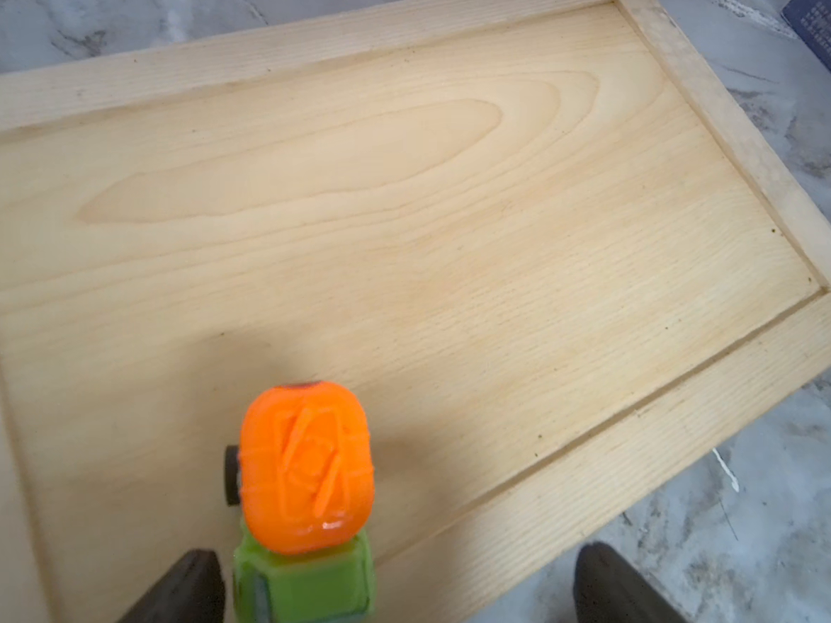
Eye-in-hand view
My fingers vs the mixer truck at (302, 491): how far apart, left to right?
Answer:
1.7cm left
